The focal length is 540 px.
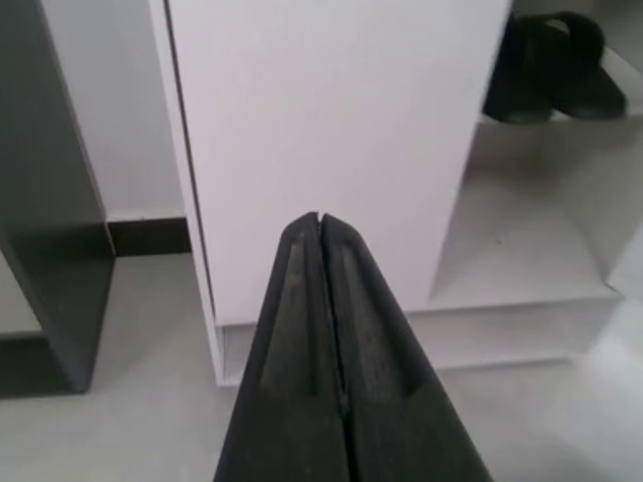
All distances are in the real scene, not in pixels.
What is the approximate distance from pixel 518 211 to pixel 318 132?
0.44m

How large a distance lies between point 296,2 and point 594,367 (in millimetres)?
702

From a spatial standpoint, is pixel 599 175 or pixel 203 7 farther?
pixel 599 175

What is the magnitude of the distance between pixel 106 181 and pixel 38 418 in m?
0.37

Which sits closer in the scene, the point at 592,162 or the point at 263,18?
the point at 263,18

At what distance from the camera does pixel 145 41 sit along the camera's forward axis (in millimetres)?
703

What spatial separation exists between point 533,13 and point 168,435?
29.60 inches

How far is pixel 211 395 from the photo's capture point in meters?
0.75

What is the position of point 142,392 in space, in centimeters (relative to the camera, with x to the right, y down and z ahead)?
(-25.9, 21.8, 74.6)

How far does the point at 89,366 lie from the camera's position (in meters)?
0.75

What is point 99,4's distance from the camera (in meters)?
0.67

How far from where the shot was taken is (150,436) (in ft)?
2.31

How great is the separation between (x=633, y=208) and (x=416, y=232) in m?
0.29

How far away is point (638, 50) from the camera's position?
67.4 cm

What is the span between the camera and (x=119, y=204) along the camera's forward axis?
872 millimetres

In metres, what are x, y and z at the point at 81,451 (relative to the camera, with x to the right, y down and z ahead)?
(-0.322, 0.282, 0.683)

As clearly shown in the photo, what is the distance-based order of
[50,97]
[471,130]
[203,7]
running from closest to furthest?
[203,7]
[471,130]
[50,97]

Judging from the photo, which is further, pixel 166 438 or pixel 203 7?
pixel 166 438

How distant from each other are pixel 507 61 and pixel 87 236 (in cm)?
62.0

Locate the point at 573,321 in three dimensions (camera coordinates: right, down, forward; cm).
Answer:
(34.6, 11.2, 76.8)

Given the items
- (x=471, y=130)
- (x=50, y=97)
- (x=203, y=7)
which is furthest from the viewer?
(x=50, y=97)

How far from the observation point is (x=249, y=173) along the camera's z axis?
0.51m

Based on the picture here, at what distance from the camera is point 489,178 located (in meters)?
0.86
